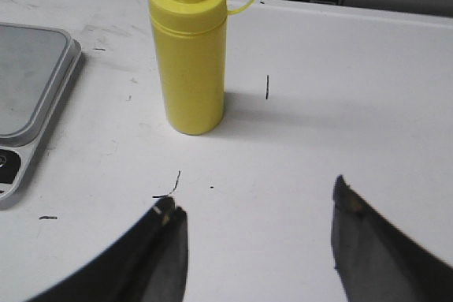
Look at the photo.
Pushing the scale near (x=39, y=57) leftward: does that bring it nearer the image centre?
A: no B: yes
A
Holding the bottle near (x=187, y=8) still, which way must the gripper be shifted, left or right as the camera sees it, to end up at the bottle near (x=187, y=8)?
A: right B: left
B
